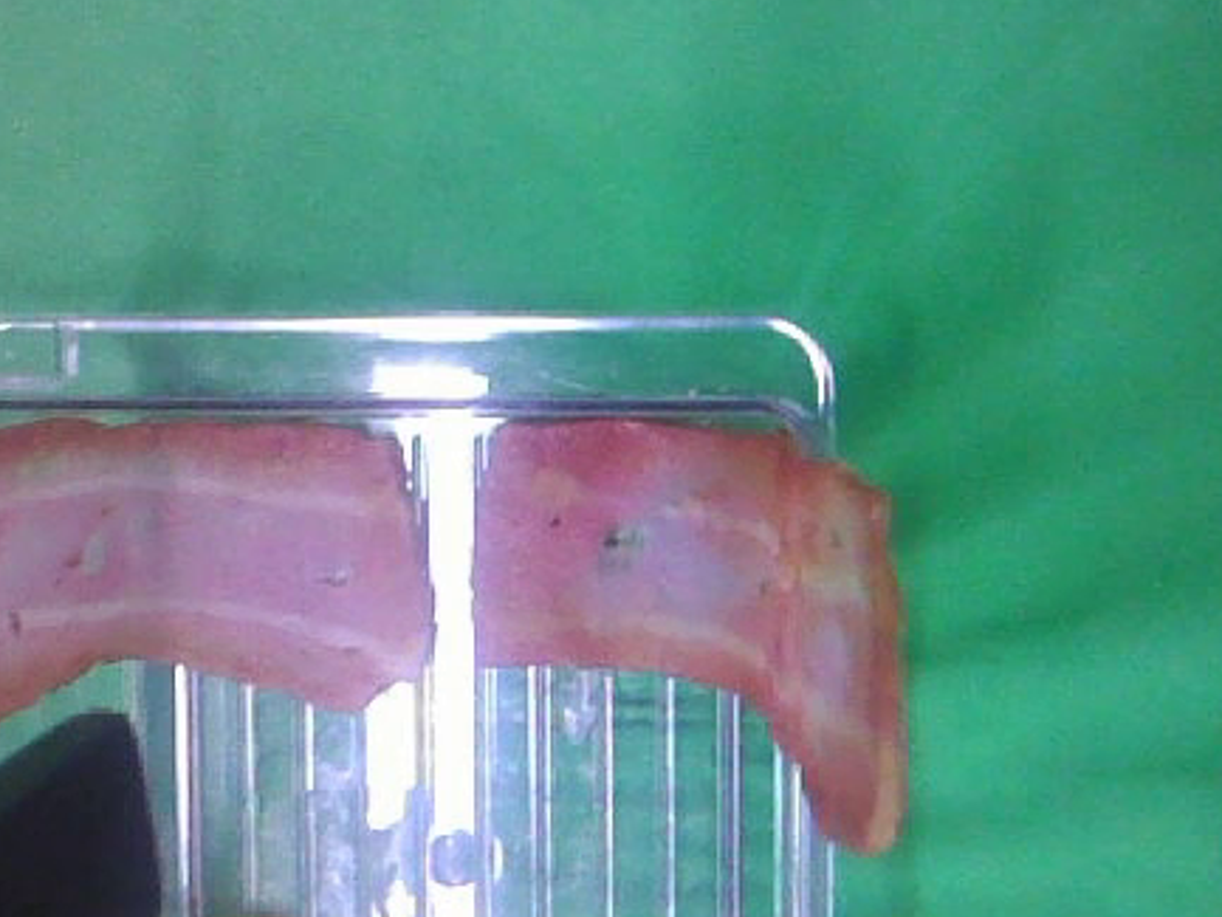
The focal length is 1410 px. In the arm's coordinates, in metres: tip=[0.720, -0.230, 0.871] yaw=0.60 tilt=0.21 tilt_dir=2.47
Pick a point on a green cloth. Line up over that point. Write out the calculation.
Green cloth: pixel (1133, 122)
Where the gripper would land: (694, 488)
Gap right in the image: about 0.072 m
Gap up in the image: about 0.062 m
Image right, in the arm's axes = (cos(yaw), sin(yaw)) = (cos(0.60), sin(0.60)) = (0.825, 0.565)
Image up, in the arm's axes = (-sin(yaw), cos(yaw)) = (-0.565, 0.825)
Move = gap right * image right + gap up * image up = 0.072 * (0.825, 0.565) + 0.062 * (-0.565, 0.825) = (0.024, 0.092) m
Goal = tip + move = (0.720, -0.230) + (0.024, 0.092) = (0.744, -0.138) m
Distance to move = sqrt(0.024^2 + 0.092^2) = 0.095 m
Lined up before the move (within 0.02 m)? 0.095 >= 0.02, so no
